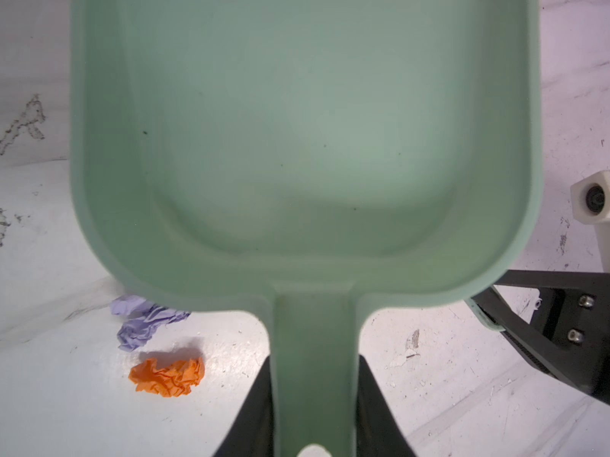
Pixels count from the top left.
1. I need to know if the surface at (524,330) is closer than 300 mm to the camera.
yes
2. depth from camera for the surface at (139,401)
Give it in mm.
around 191 mm
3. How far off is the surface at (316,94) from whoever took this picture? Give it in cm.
around 9.4 cm
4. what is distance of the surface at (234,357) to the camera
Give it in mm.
around 211 mm
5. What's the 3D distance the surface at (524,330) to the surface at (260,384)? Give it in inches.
around 6.8 in
